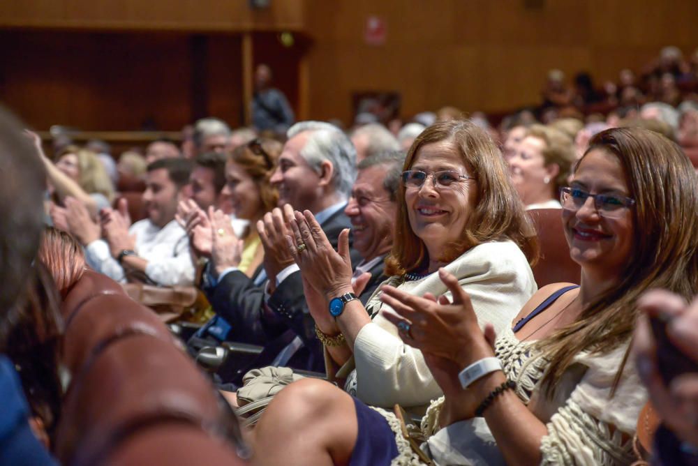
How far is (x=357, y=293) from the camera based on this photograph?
207 centimetres

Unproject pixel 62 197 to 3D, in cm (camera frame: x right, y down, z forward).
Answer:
(-145, -18, 416)

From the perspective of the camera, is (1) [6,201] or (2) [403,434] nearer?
(1) [6,201]

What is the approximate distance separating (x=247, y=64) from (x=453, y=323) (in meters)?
8.76

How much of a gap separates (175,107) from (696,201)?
991 cm

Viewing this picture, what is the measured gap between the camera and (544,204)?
351 cm

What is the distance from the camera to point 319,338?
2082 mm

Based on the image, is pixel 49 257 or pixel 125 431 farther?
pixel 49 257

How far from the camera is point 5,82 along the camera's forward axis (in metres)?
10.4

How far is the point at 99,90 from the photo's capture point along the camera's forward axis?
10750 millimetres

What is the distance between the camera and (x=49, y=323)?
1053mm

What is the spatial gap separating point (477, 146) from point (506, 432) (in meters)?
0.86

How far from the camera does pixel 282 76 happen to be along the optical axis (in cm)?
1085

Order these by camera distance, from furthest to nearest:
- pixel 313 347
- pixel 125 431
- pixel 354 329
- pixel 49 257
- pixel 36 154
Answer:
pixel 313 347 → pixel 354 329 → pixel 49 257 → pixel 36 154 → pixel 125 431

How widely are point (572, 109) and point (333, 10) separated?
14.2ft

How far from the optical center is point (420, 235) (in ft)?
6.70

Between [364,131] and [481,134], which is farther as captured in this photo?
[364,131]

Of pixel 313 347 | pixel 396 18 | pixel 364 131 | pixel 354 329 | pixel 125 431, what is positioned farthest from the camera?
pixel 396 18

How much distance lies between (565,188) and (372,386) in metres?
0.59

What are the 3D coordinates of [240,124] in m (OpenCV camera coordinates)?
(-1.36, -1.36, 10.29)

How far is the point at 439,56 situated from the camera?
11.2 m

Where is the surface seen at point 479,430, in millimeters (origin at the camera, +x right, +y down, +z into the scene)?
(241, 364, 1514)

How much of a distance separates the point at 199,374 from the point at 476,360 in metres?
0.72
